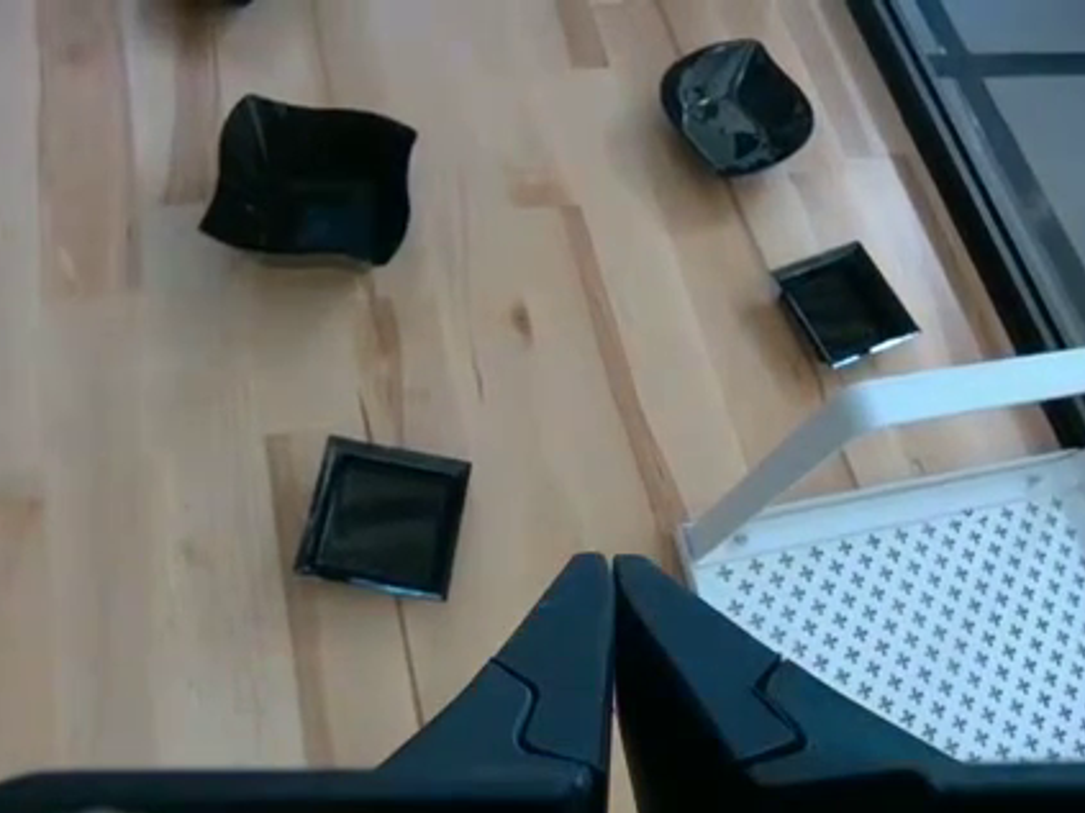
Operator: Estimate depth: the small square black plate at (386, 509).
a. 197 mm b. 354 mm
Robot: b
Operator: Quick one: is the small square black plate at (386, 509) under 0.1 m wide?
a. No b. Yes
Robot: b
